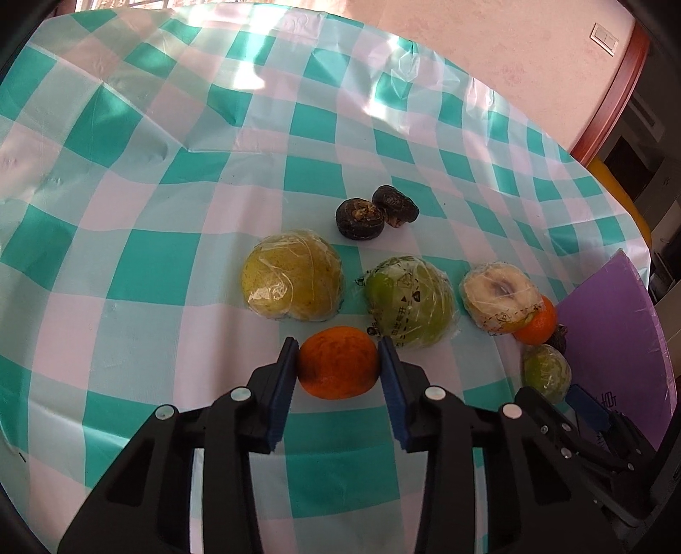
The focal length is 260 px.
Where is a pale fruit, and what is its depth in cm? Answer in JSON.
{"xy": [292, 274], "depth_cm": 13.3}
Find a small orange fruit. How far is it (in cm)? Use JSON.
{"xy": [537, 331], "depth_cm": 16.3}
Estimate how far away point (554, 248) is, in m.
0.352
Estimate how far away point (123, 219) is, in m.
0.143
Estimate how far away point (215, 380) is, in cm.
11.2
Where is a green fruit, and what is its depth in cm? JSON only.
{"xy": [410, 297], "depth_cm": 13.7}
